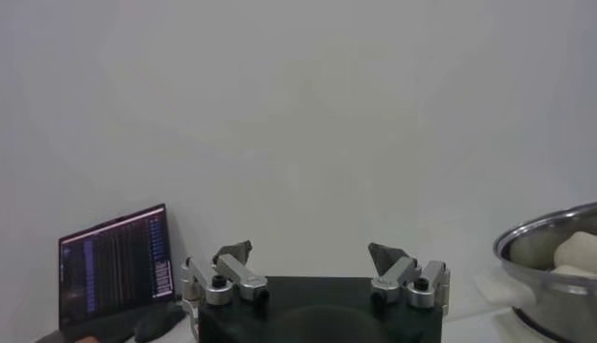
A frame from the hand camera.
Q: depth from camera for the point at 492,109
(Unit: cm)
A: The point at 492,109 sits about 64.7 cm away.
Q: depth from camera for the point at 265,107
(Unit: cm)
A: The point at 265,107 sits about 75.4 cm away.
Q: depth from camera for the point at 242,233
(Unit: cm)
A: The point at 242,233 sits about 77.2 cm away.
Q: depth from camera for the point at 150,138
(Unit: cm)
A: The point at 150,138 sits about 82.4 cm away.
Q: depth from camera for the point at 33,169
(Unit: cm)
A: The point at 33,169 sits about 90.5 cm away.
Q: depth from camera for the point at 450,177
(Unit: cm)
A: The point at 450,177 sits about 66.8 cm away.
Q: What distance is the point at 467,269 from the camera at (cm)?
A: Looks like 66.2 cm.
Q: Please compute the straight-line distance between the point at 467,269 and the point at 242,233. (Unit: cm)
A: I get 52.3 cm.
